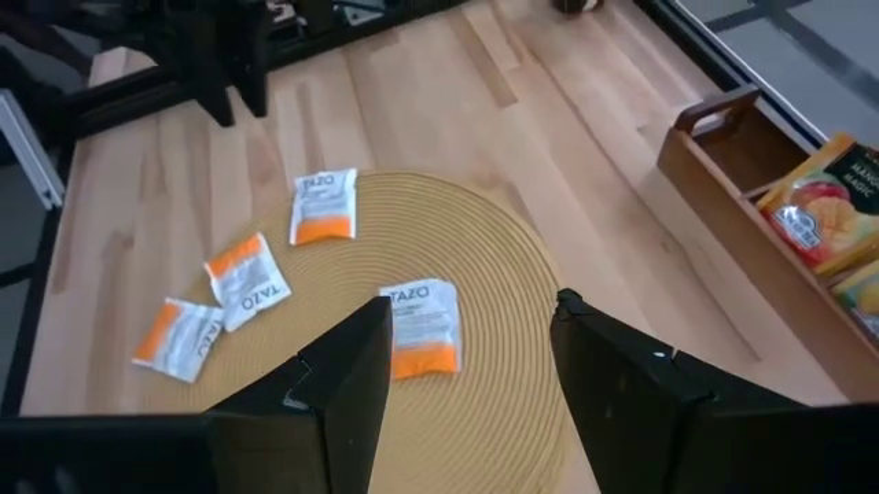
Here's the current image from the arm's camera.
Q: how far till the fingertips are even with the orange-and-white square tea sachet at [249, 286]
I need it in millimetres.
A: 275 mm.
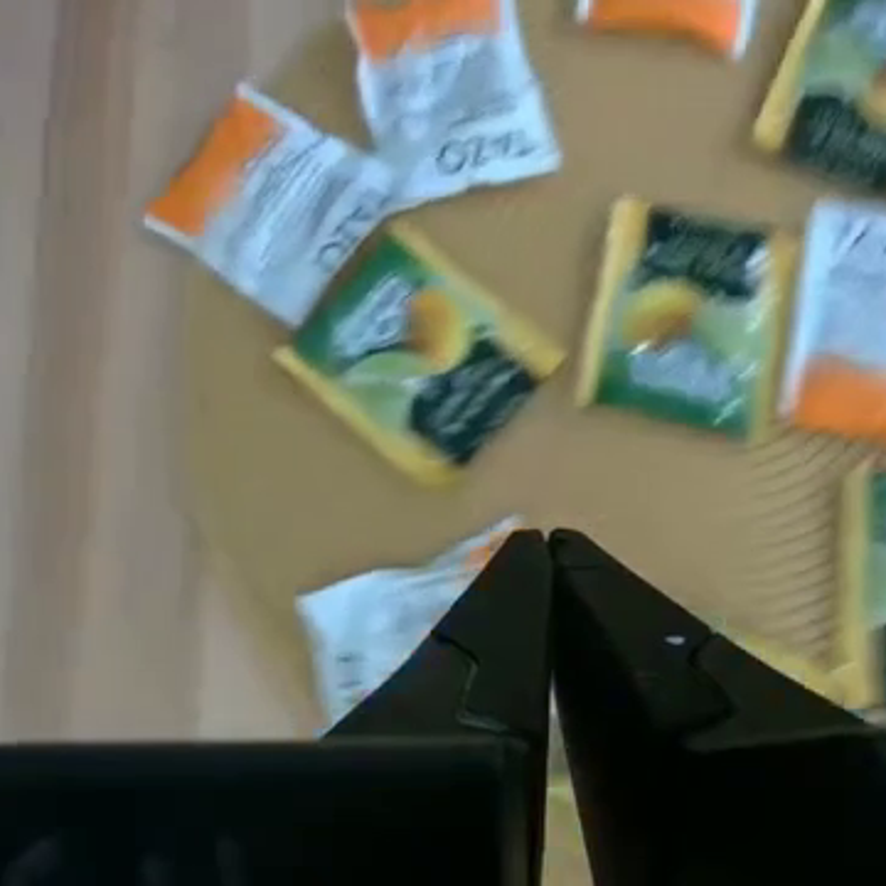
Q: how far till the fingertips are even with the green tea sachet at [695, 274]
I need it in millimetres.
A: 181 mm.
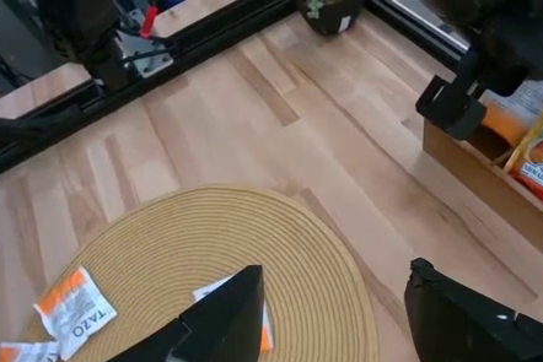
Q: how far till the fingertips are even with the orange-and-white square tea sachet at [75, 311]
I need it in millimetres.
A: 251 mm.
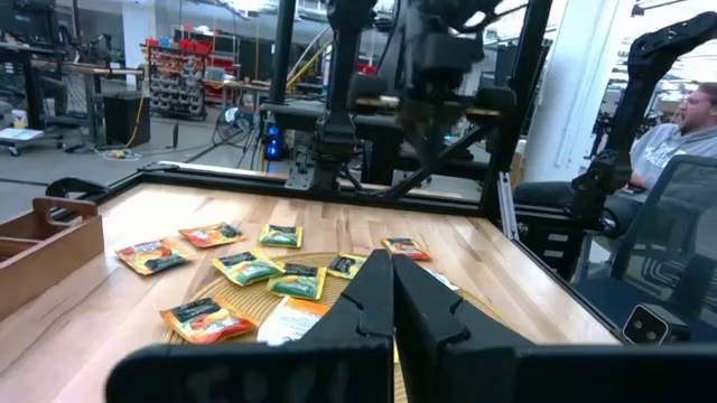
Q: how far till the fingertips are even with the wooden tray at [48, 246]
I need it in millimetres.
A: 245 mm.
